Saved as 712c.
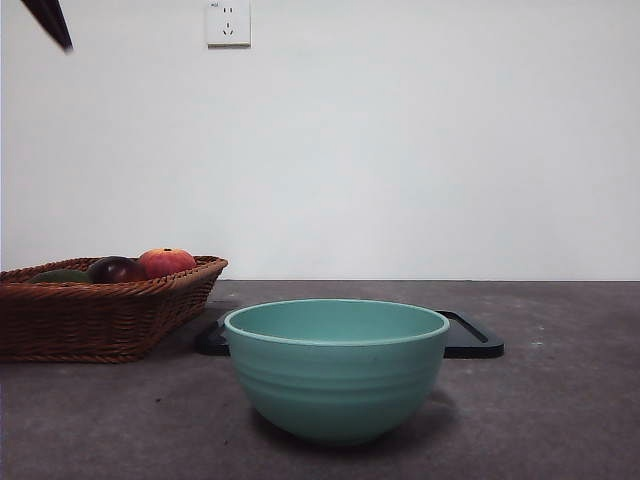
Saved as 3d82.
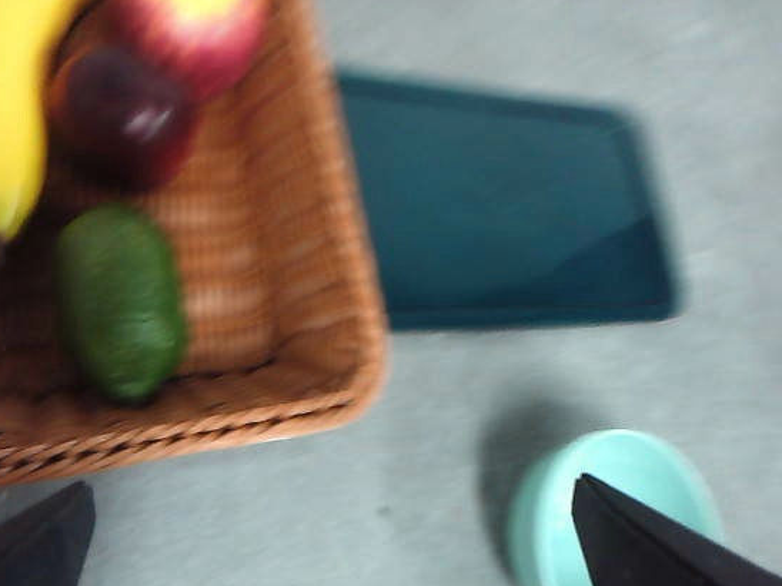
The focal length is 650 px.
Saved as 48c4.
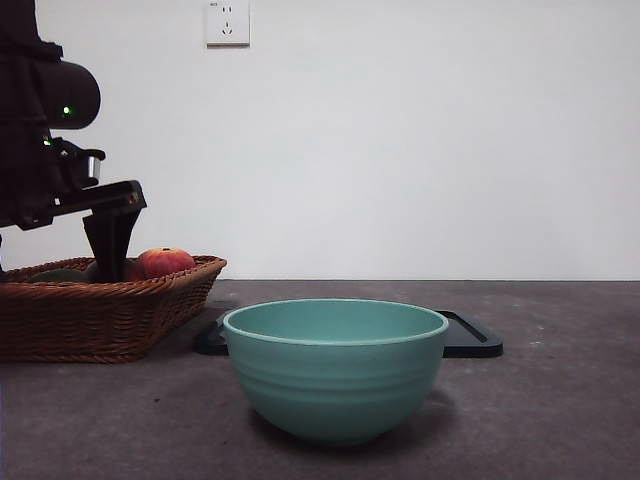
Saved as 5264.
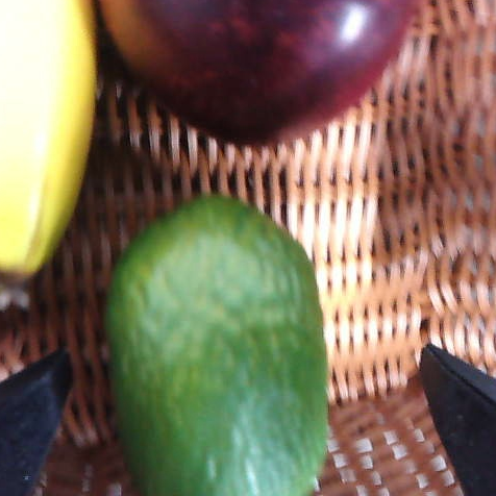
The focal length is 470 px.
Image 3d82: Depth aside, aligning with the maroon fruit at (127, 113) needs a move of 3.4 inches to the left and 2.5 inches up.
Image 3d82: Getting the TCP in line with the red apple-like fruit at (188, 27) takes 2.6 inches to the left and 3.9 inches up.
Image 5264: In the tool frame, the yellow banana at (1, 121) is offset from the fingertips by 2.0 inches to the left, 2.4 inches up and 0.1 inches back.
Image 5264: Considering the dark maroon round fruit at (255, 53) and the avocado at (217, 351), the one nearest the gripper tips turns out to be the avocado.
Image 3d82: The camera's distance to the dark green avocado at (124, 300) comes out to 10.4 inches.
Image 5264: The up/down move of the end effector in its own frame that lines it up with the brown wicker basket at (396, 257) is 0.4 inches up.
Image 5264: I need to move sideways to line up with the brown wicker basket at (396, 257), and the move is 1.9 inches to the right.
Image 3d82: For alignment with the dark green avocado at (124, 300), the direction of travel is left.
